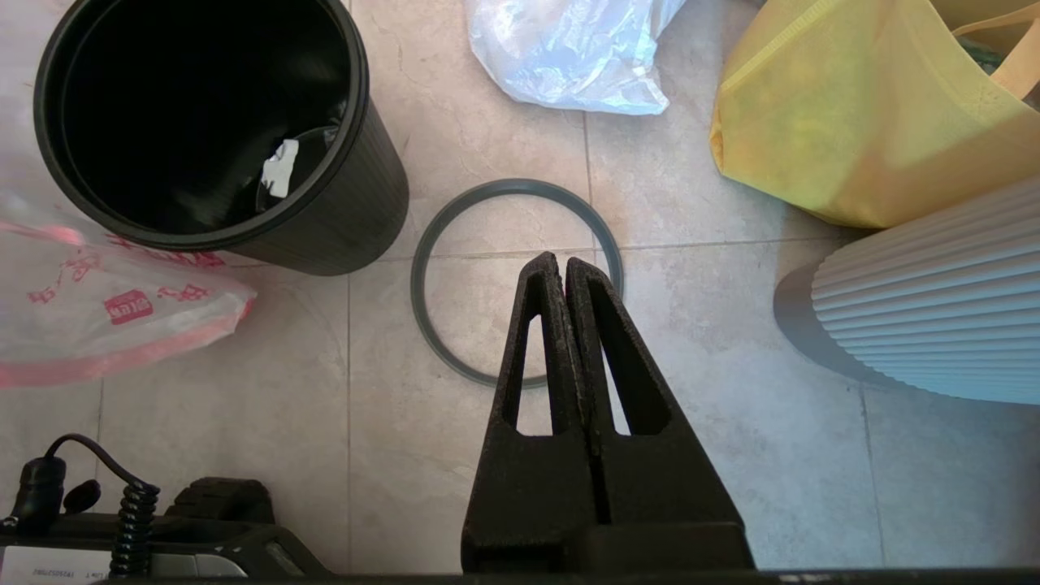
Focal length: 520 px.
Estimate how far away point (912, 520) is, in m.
0.584
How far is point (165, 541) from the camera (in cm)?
38.2
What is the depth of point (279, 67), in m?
0.550
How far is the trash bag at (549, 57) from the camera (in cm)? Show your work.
True size ≈ 20.8 cm
Edge pixels: (477, 57), (653, 57)
Apparent size = 653 - 477 = 176 px
Distance = focal length × true size / apparent size = 520 × 20.8 / 176 = 61.5 cm
